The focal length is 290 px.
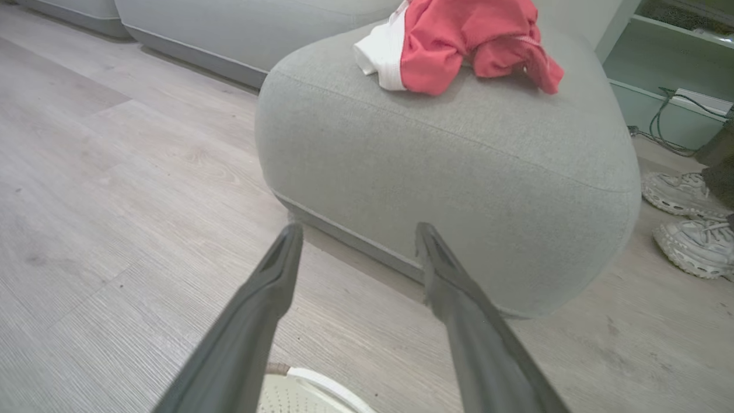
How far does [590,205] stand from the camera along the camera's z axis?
12.83 inches

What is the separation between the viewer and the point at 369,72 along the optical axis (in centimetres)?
40.3

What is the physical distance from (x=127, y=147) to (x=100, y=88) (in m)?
0.453

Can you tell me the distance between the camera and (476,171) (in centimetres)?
35.3

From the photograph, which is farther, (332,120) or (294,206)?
(294,206)

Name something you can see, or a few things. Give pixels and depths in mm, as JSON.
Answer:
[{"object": "grey-green seat", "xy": [462, 158], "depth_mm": 355}]

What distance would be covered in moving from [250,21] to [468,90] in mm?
848

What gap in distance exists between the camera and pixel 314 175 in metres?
0.482

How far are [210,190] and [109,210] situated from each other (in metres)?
0.215

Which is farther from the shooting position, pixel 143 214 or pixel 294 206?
pixel 143 214

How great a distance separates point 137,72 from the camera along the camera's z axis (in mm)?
1105

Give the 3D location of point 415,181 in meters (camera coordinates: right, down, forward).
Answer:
(0.066, -0.035, 0.394)

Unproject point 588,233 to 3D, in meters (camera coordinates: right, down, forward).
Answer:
(0.265, 0.032, 0.337)

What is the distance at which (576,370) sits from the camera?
51.5cm

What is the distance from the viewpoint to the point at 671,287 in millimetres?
674

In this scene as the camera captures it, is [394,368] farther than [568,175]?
Yes

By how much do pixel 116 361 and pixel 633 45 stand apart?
80.22 inches

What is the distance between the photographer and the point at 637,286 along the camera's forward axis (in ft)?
2.190
